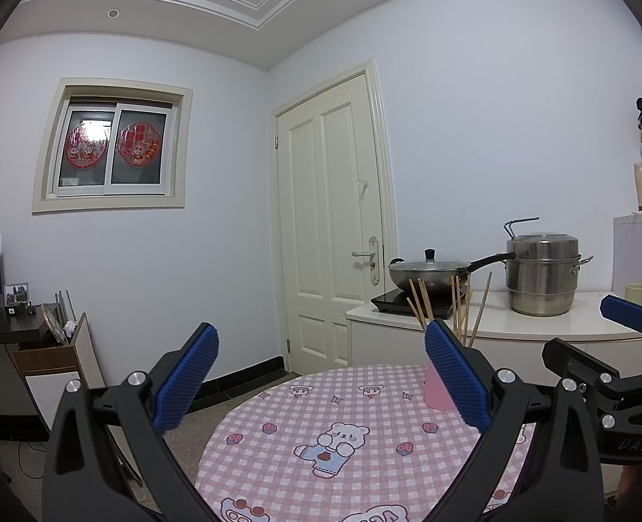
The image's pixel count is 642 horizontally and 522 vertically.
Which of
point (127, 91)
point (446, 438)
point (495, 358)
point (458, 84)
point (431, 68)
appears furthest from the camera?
point (127, 91)

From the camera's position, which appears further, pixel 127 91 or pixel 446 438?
pixel 127 91

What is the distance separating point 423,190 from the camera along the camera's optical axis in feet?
3.69

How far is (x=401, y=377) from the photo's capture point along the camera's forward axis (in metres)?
0.53

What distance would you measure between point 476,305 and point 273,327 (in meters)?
1.51

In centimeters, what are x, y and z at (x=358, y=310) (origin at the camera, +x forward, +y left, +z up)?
(91.3, -13.3, -17.5)

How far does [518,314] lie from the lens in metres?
0.62

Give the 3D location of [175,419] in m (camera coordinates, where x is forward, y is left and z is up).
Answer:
(0.070, 0.051, -0.057)

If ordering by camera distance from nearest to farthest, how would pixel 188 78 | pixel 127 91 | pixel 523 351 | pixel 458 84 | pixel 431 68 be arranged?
pixel 523 351 → pixel 458 84 → pixel 431 68 → pixel 127 91 → pixel 188 78

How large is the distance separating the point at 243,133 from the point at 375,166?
3.494 feet

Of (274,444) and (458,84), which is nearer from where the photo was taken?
(274,444)

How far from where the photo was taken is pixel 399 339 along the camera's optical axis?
2.429ft

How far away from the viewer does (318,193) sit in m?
1.58

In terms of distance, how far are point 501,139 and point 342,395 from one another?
1.12m

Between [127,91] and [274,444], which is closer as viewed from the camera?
[274,444]

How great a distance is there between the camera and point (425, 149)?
1.08 meters

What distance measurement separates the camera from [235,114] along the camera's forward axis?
165.5 centimetres

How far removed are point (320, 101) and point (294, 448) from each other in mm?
1769

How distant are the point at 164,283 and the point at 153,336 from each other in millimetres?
339

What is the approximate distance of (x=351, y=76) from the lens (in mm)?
1288

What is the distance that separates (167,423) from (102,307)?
5.118 ft

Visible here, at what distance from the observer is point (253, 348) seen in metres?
1.81

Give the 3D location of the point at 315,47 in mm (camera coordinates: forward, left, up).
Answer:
(1453, 46, 1569)
